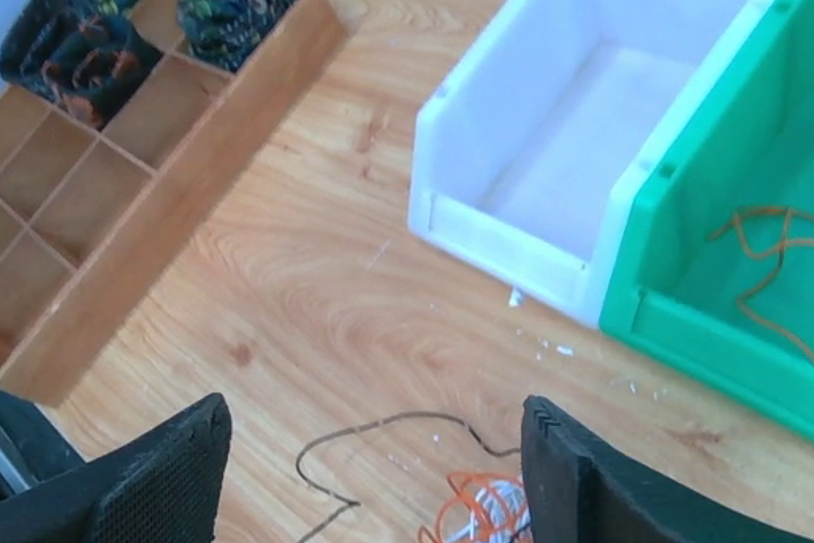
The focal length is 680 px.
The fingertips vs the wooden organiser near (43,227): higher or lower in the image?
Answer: lower
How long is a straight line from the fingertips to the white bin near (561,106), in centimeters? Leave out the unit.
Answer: 30.8
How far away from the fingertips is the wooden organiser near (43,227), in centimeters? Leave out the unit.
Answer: 44.0
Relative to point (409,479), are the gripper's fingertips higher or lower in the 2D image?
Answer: higher
